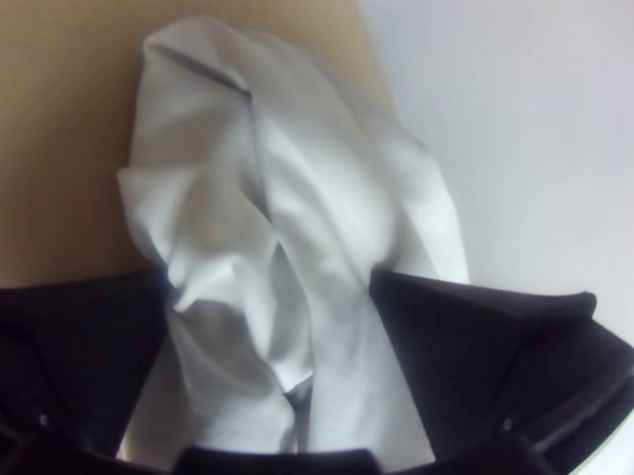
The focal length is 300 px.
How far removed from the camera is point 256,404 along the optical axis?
7.2cm

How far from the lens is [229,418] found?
70mm

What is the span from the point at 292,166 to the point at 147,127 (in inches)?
1.81

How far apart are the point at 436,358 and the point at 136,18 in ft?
0.520

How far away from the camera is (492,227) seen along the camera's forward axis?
45.8 cm

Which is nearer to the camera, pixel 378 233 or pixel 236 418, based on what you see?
pixel 236 418

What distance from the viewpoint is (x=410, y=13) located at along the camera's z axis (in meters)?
0.496

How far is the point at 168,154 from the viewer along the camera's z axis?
0.075m

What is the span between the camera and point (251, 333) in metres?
0.075

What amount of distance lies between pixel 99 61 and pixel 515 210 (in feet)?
1.808

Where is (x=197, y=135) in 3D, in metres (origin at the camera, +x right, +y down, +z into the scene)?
(-0.034, -0.029, 0.078)

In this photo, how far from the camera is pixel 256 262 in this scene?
75 millimetres

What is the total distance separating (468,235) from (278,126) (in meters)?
0.487

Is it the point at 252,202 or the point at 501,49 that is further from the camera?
the point at 501,49

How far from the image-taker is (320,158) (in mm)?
85

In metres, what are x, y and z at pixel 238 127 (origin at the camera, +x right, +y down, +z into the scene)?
(-0.023, -0.032, 0.083)

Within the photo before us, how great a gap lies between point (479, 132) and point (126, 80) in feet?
1.756

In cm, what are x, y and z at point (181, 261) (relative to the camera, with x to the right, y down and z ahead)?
(-3.3, 0.7, 6.9)

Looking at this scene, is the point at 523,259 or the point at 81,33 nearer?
the point at 81,33

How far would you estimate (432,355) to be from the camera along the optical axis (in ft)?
0.229
